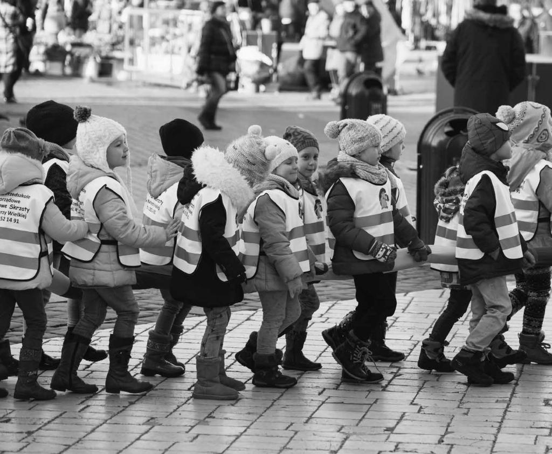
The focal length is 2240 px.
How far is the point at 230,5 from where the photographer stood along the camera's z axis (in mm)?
50000

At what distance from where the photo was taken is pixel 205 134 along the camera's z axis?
102ft

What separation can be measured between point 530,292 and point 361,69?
2707 cm

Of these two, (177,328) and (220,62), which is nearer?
(177,328)

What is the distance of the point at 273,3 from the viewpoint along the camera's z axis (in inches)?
2210

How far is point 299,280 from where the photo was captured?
11.5m

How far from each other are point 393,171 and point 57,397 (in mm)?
2917

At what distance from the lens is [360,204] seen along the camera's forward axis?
39.1ft

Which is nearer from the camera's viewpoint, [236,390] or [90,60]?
[236,390]

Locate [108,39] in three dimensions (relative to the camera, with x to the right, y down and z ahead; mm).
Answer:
(-3534, -3961, 47312)

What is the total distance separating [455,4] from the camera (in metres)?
63.7

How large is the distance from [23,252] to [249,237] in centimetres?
128

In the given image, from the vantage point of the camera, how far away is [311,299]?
12797 mm

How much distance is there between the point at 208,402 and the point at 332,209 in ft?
4.42

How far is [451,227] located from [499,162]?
24.1 inches

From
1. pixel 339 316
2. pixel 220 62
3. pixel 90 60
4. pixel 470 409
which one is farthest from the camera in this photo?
pixel 90 60

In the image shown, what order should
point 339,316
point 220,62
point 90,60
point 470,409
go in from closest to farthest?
point 470,409 → point 339,316 → point 220,62 → point 90,60

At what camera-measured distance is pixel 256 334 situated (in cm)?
1223

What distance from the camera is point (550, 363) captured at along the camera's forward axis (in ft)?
42.2

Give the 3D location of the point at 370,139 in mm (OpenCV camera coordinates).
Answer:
(509, -472, 12047)

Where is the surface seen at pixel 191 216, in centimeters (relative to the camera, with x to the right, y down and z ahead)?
(-43, -5, 1123)

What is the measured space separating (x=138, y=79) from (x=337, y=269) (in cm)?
3418

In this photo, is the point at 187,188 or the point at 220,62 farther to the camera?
the point at 220,62
